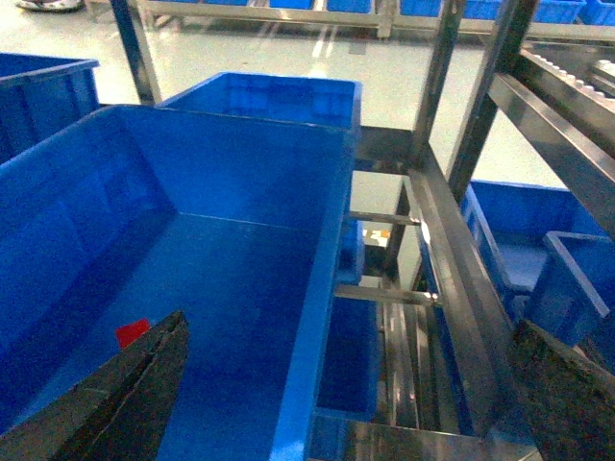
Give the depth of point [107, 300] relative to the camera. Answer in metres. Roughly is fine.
0.46 m
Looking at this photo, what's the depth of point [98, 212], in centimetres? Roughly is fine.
49 cm
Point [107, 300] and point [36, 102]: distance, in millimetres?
556 mm
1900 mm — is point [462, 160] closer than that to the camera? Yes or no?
yes
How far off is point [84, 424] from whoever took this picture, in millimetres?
64 mm
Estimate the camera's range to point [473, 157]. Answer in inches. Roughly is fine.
35 in
